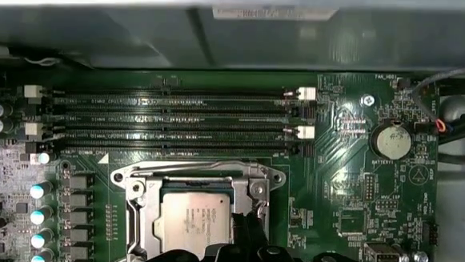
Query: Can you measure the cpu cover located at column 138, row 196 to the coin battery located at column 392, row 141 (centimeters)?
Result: About 15.0 centimeters, straight-line.
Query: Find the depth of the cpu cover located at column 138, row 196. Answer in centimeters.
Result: Close to 18.3 centimeters.
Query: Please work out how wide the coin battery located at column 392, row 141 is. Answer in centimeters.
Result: Close to 2.3 centimeters.
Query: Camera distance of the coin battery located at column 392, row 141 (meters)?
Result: 0.181 meters or so.
